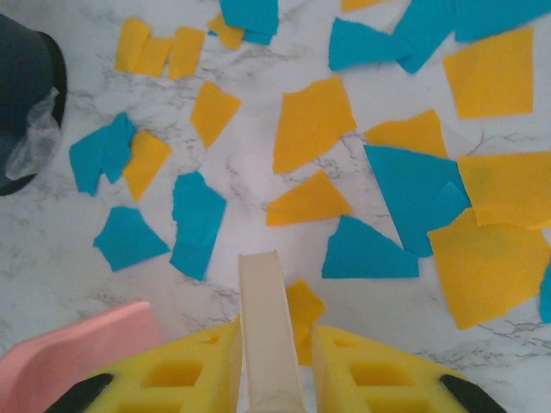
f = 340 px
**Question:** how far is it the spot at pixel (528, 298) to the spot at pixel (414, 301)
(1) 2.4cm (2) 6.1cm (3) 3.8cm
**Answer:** 2

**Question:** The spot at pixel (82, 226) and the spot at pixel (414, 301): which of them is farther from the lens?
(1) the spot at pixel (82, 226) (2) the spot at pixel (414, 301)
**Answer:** 1

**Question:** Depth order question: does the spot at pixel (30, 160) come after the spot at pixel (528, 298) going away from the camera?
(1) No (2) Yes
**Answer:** 2

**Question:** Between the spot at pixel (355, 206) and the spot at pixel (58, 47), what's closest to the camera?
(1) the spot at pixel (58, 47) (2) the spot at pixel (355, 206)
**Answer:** 2

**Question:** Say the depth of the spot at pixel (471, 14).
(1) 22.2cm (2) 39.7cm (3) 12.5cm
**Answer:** 1

